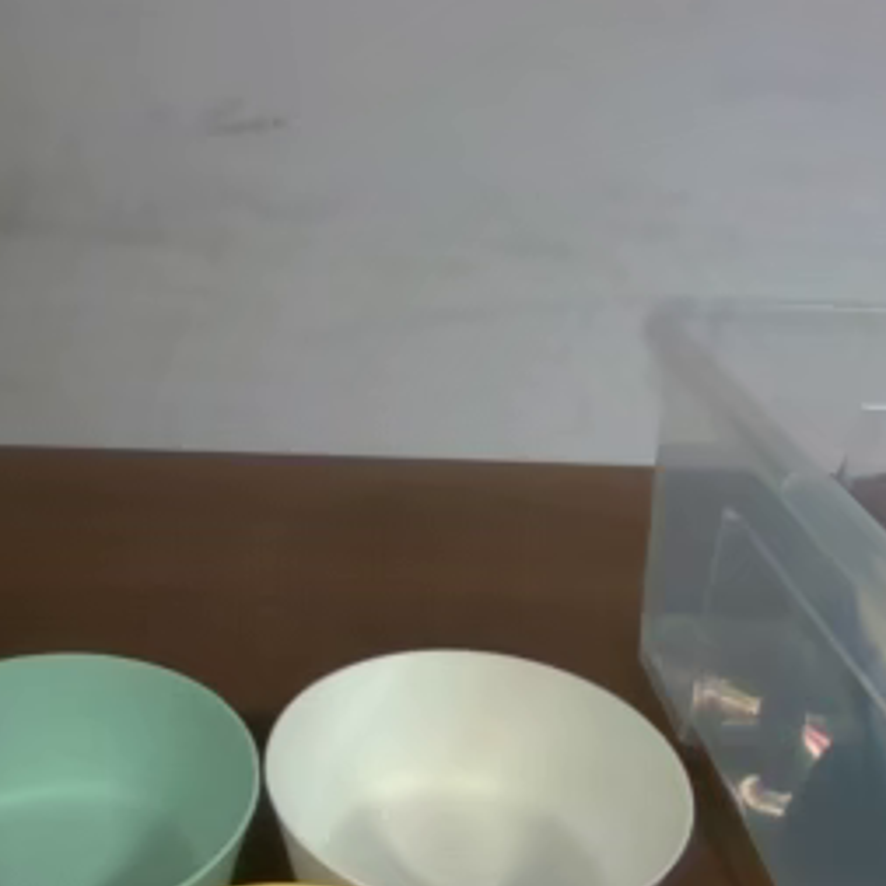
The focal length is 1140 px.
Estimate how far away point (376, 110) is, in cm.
53.8
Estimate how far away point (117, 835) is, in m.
0.36
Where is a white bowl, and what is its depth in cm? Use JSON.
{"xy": [481, 793], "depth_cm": 37.8}
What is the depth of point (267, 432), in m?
0.62
